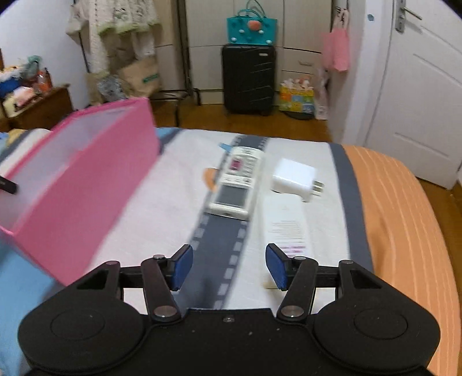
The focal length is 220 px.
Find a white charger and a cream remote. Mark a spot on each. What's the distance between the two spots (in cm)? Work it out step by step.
White charger: at (294, 178), depth: about 27.9 cm
Cream remote: at (233, 199), depth: about 27.1 cm
Gap across the image: about 8.7 cm
Depth gap = 27.9 - 27.1 = 0.8 cm
Distance = sqrt(gap across the image^2 + depth gap^2) = sqrt(8.7^2 + 0.8^2) = 8.7 cm
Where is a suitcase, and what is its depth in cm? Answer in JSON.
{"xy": [249, 67], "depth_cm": 120.6}
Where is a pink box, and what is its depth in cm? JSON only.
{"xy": [77, 179], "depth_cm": 19.4}
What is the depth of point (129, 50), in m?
1.325
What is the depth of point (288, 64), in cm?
132.3
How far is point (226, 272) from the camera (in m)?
0.209
